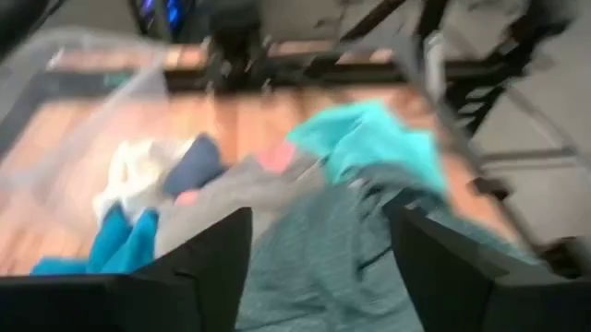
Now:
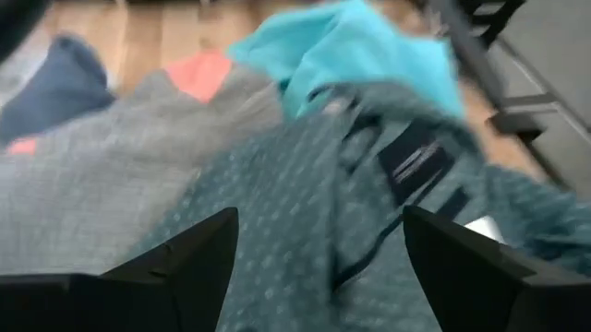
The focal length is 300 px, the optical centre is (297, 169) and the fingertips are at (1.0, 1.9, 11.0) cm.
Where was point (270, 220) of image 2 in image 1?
[321, 242]
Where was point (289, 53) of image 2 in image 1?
[328, 139]
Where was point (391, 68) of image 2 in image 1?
[394, 155]
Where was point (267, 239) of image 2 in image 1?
[323, 255]
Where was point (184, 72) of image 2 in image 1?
[266, 155]
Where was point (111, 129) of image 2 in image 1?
[232, 189]
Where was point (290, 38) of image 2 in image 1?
[328, 129]
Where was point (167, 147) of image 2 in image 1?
[262, 199]
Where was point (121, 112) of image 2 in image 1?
[236, 180]
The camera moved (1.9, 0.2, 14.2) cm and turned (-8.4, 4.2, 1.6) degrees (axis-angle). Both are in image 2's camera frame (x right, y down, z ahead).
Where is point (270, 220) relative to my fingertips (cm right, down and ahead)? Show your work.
Same point in image 1: (321, 242)
Lens distortion: small, but there's too little parallax to triangulate reliably
Depth ≈ 16.2 cm
Right of the camera = (x − centre x) × depth ÷ focal length = (270 − 297) × 16.2 ÷ 300 = -1.5 cm
Down from the camera = (y − centre y) × depth ÷ focal length = (220 − 169) × 16.2 ÷ 300 = 2.8 cm
Offset = (right, down, depth) − fingertips = (-1.5, 2.8, 16.2) − (1.0, 1.9, 11.0) = (-2.5, 0.9, 5.2) cm
Would closing now pinch that exact spot? no
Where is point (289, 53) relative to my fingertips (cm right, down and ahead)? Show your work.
Same point in image 1: (328, 139)
Lens distortion: small
Without the rotation = (328, 139) rotated by (8.4, -4.2, -1.6) degrees = (305, 93)
Shift in y = 93 − 53 = 40 px
Pixels from centre = 93 − 169 = -76 px
Depth = (focal length × move down − pixels from centre × move ahead) ÷ shift = (300 × 0.2 − (-76) × 14.2) ÷ 40 = (60 − (-1079.2)) ÷ 40 = 1139.2 ÷ 40 = 28.5 cm
Right of the camera = (x − centre x) × depth ÷ focal length = (289 − 297) × 28.5 ÷ 300 = -0.8 cm
Down from the camera = (y − centre y) × depth ÷ focal length = (53 − 169) × 28.5 ÷ 300 = -11.0 cm
Offset = (right, down, depth) − fingertips = (-0.8, -11.0, 28.5) − (1.0, 1.9, 11.0) = (-1.8, -12.9, 17.5) cm
Would closing now pinch that exact spot? no
